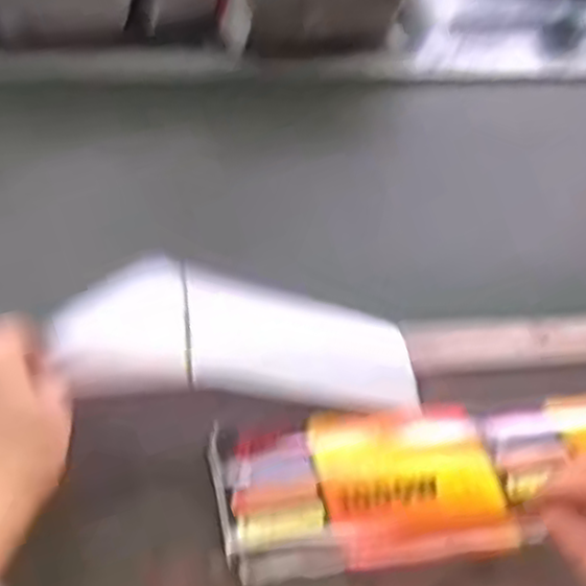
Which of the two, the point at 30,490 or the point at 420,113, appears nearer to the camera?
the point at 30,490

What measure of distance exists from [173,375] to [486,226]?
712 mm

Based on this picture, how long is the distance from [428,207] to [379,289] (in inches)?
5.77

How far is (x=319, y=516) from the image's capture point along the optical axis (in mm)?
475

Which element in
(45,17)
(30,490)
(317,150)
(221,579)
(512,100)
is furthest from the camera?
(317,150)

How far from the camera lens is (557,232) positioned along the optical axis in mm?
1063

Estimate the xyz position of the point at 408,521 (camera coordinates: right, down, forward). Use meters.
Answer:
(0.070, 0.137, 0.480)

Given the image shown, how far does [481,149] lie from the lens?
3.492 ft

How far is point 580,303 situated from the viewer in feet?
3.556

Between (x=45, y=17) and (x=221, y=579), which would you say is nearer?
(x=221, y=579)

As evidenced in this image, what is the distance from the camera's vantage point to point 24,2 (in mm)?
855

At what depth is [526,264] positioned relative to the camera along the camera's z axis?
1.102 m

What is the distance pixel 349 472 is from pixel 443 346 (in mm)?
143

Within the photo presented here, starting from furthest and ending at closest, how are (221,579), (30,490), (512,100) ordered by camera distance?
(512,100) → (221,579) → (30,490)

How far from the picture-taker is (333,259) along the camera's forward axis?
121.1cm

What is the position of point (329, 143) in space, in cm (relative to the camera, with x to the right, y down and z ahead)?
(5.1, -20.6, 113.1)

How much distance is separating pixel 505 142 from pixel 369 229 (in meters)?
0.234

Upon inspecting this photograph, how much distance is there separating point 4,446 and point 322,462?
19.2cm

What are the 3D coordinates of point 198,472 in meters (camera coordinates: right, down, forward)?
(-0.059, 0.112, 0.503)

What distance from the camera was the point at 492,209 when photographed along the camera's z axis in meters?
1.093

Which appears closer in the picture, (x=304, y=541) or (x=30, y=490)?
(x=30, y=490)

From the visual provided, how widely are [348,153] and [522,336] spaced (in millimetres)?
578

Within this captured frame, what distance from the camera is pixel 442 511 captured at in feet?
1.588
